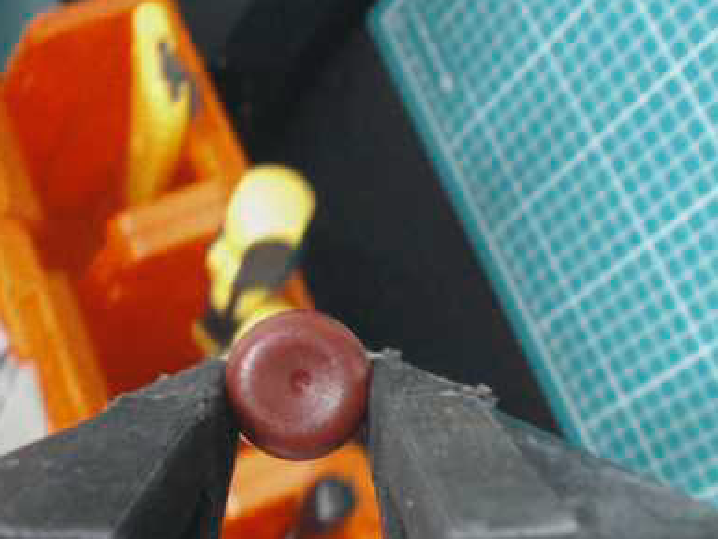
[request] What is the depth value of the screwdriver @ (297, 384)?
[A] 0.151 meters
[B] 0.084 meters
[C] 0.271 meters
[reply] [A] 0.151 meters
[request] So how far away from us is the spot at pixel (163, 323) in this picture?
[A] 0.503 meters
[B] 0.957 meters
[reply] [A] 0.503 meters
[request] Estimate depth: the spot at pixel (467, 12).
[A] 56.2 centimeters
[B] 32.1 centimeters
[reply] [A] 56.2 centimeters
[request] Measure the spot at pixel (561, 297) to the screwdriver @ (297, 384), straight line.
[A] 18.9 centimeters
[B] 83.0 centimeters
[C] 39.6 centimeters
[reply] [C] 39.6 centimeters
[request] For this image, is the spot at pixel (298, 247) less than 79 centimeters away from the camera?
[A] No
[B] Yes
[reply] [B] Yes
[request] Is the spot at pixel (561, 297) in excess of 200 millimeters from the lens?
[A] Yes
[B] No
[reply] [A] Yes
